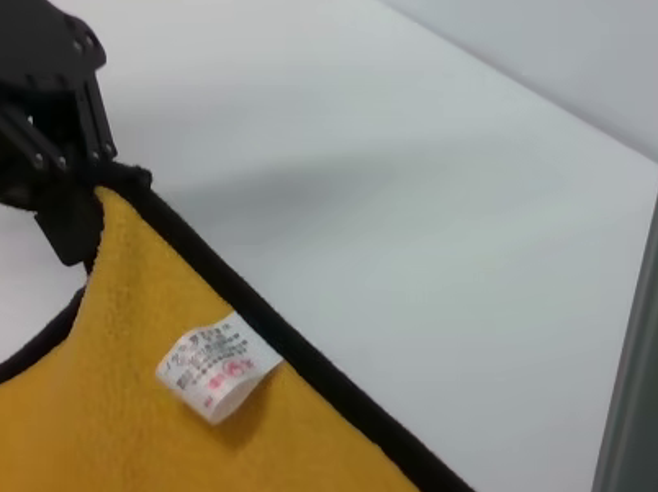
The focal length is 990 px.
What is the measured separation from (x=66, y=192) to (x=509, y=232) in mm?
211

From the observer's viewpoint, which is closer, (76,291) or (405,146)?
(76,291)

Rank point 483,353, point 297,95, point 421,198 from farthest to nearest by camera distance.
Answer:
point 297,95 → point 421,198 → point 483,353

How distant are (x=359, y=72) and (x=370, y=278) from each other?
0.244 m

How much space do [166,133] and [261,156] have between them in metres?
0.052

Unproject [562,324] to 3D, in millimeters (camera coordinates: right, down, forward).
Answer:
(96, 32, 402)

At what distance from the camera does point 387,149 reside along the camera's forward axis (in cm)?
53.3

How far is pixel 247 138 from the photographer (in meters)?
0.528

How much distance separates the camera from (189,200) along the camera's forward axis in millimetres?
464

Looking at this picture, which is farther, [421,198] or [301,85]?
[301,85]

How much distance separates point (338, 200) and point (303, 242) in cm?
4.6

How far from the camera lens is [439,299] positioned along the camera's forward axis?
1.345 ft

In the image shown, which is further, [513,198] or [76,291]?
[513,198]

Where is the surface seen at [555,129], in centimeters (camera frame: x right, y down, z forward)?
(13.3, -6.9, 57.7)

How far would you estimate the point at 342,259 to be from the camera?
0.432 meters

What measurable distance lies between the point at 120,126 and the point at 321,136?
104mm

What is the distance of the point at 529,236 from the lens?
0.465 meters

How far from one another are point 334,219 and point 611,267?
5.08 inches

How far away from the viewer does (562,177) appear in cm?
52.3

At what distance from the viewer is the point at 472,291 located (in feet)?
1.369

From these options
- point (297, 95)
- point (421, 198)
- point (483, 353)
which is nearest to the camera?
point (483, 353)

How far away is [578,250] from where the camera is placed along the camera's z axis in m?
0.456

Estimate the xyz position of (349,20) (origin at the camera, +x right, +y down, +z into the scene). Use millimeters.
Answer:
(15, -162, 715)
